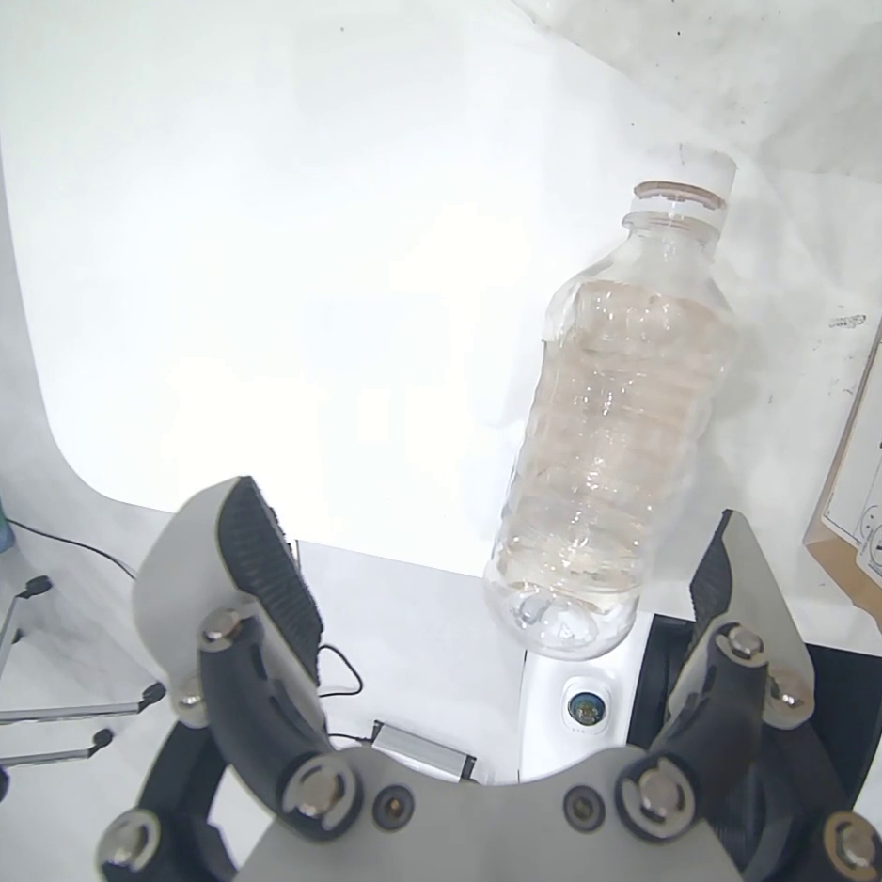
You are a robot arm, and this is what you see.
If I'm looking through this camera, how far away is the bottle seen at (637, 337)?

approx. 14 centimeters

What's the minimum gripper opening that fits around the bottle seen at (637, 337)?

approx. 6 centimeters

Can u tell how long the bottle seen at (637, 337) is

approx. 17 centimeters

